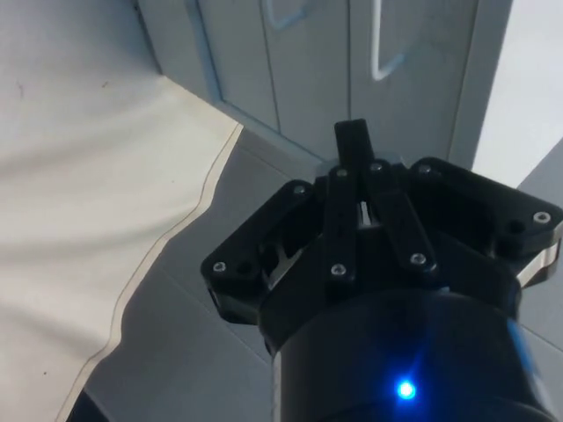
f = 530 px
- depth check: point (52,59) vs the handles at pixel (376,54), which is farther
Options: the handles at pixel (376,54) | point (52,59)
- point (52,59)
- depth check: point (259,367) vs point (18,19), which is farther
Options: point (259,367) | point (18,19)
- point (259,367)
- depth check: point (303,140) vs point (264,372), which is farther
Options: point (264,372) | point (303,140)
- point (264,372)
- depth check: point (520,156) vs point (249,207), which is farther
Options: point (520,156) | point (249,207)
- point (249,207)
